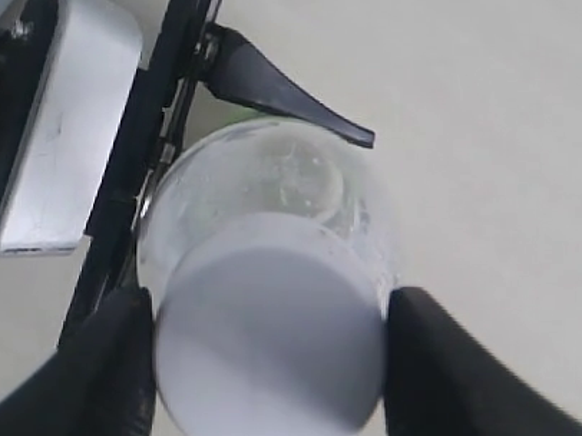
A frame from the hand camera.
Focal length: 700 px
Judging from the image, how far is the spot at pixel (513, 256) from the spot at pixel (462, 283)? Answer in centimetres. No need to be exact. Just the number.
3
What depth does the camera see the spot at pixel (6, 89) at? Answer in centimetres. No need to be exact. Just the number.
18
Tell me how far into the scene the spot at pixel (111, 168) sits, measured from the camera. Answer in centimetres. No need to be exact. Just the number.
24
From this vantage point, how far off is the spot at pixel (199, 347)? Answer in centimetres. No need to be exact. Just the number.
10
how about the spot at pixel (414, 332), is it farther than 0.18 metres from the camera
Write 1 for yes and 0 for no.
0
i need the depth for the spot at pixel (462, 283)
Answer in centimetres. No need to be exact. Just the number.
36
